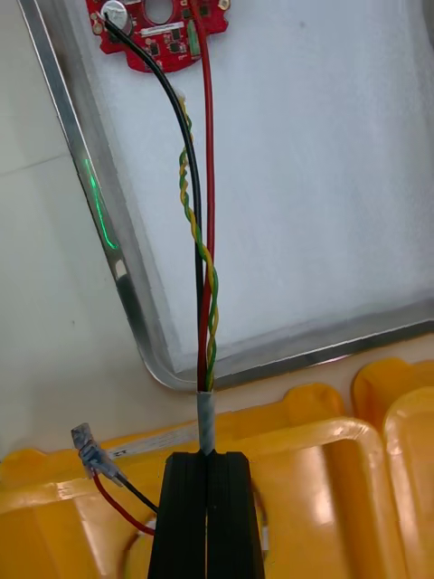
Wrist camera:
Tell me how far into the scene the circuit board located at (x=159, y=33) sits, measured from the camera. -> About 232mm
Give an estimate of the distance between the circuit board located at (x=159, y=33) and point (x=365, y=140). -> About 157mm
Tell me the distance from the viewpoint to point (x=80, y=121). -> About 228mm
